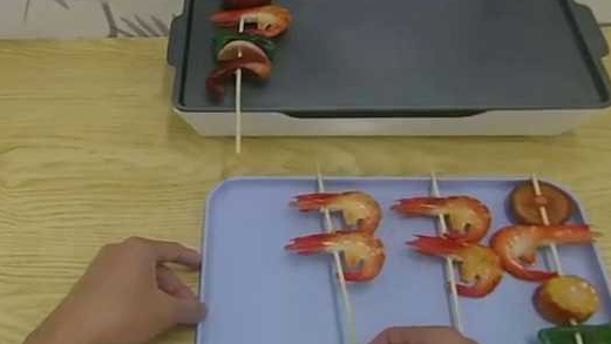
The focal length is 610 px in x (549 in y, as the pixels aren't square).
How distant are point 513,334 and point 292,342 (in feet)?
0.54

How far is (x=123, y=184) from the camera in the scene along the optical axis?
0.56 m

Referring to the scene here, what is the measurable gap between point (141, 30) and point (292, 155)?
24.7 centimetres

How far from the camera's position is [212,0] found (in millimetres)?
592

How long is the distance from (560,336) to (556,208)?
0.375 ft

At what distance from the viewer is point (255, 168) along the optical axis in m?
0.57

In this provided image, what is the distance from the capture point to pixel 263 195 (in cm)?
53.7

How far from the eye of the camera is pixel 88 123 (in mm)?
594

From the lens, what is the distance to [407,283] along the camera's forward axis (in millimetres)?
506

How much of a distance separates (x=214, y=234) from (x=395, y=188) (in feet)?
0.53

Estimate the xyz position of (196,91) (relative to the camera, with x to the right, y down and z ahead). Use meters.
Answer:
(-0.098, -0.081, 0.540)

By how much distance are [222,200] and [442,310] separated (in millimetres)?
197

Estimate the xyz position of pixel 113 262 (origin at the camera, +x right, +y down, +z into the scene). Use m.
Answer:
(-0.135, 0.071, 0.416)

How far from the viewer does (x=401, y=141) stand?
59.2 cm

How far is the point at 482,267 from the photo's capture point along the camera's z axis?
516 mm

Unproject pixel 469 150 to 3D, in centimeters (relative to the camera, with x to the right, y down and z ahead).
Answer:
(14.3, -2.3, 58.5)

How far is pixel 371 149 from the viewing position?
587mm
